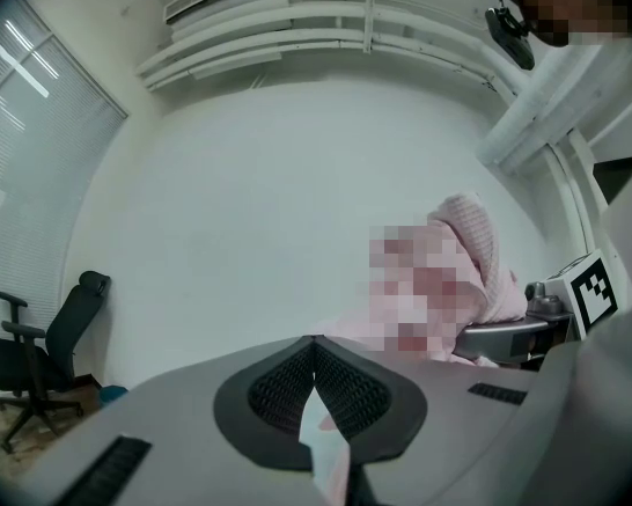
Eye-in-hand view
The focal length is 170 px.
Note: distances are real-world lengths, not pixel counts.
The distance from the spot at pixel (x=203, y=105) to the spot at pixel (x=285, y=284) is 165.8 centimeters.
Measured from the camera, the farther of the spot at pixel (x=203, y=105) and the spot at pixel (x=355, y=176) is the spot at pixel (x=203, y=105).
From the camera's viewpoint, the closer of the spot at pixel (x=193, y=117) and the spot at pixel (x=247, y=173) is the spot at pixel (x=247, y=173).
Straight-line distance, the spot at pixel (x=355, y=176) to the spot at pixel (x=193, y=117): 142.4 centimeters.
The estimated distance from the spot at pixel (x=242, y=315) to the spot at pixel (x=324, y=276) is 38.4 centimeters.
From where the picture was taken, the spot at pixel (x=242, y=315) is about 68.1 centimeters away.
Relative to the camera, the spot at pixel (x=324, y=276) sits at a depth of 69.2 centimeters.
